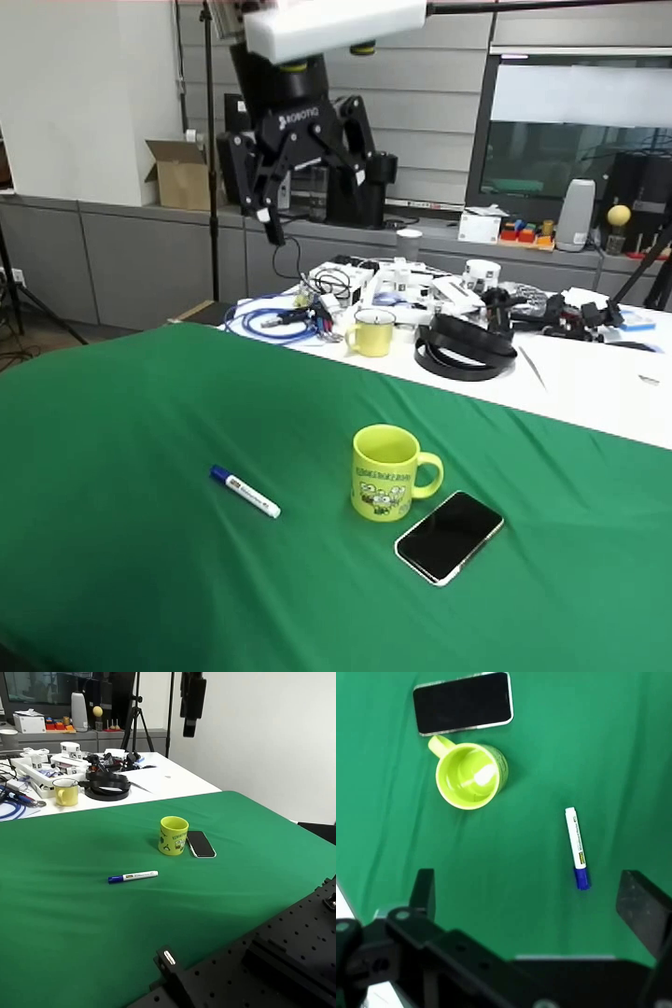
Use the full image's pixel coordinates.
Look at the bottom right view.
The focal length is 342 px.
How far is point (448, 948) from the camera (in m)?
0.09
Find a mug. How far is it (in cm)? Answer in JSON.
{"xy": [469, 775], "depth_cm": 53.5}
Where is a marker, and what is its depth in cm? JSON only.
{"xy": [577, 847], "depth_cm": 51.4}
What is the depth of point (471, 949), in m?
0.09
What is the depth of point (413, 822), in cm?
59.1
